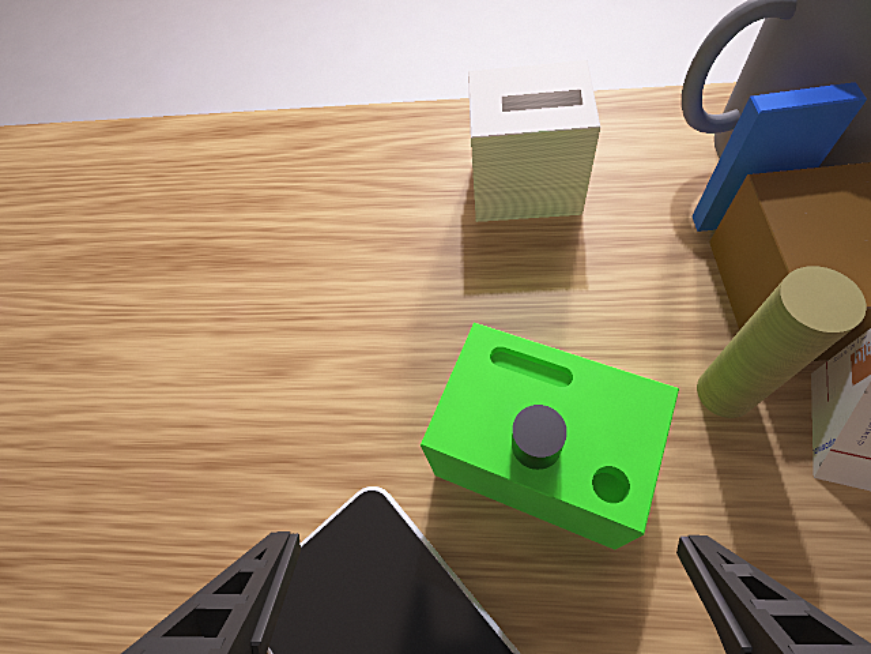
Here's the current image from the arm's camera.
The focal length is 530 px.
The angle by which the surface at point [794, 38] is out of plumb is 0°.
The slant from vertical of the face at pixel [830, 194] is 90°.
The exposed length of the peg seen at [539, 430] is 2 cm.
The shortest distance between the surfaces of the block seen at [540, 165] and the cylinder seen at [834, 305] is 11 cm.
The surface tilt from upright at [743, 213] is 0°.
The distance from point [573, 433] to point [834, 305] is 10 cm.
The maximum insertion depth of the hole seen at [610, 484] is 1 cm.
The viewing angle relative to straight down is 28°.
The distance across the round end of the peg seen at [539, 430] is 2 cm.
